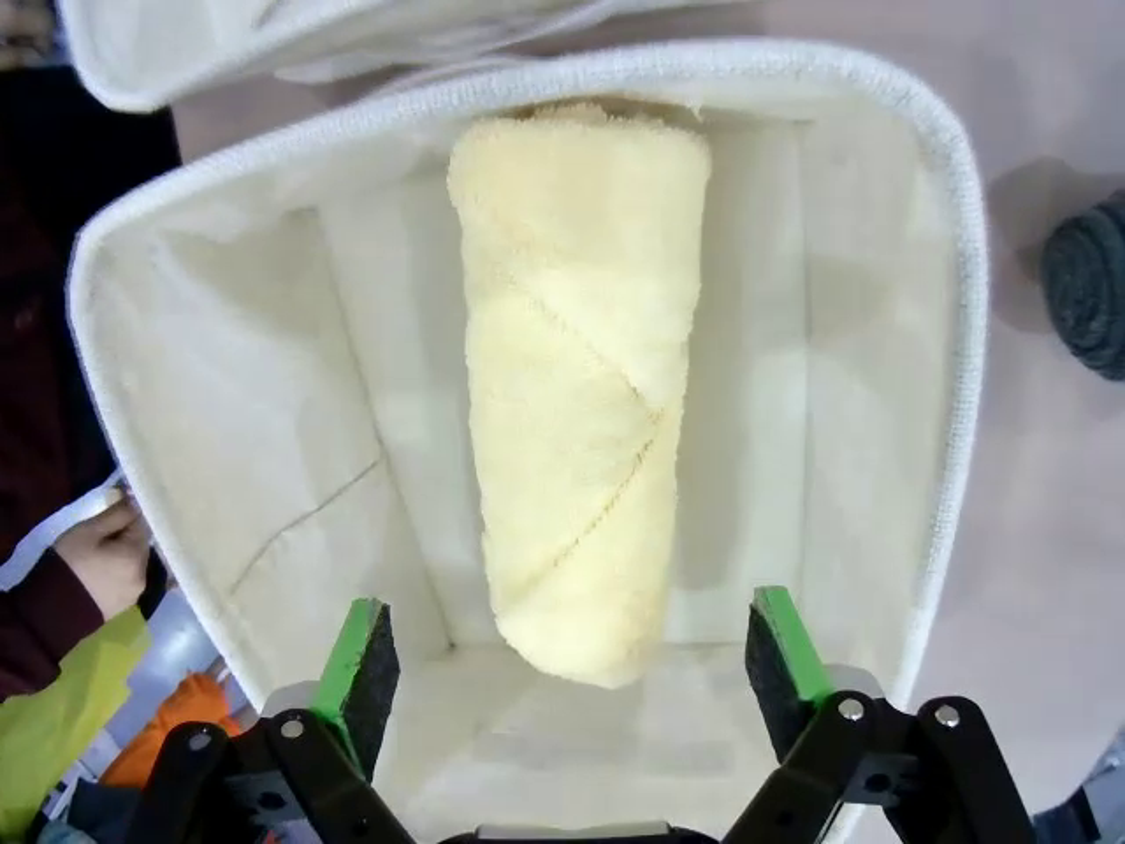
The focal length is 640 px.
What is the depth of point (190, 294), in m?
0.175
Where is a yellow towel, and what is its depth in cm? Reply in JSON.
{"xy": [575, 377], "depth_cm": 19.2}
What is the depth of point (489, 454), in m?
0.217
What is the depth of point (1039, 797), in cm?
38.1
